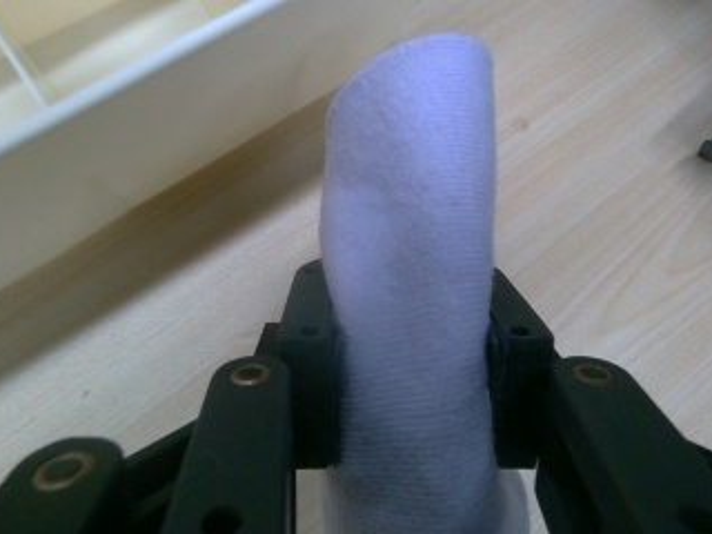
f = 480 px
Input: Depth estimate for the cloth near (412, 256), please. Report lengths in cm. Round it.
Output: 8 cm
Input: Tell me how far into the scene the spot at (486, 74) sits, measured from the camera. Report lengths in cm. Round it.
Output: 9 cm
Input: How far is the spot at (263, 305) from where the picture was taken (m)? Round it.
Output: 0.16 m
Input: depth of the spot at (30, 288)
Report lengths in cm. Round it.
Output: 14 cm
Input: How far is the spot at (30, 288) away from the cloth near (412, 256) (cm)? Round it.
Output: 12 cm
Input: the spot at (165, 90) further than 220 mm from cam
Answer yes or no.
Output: no
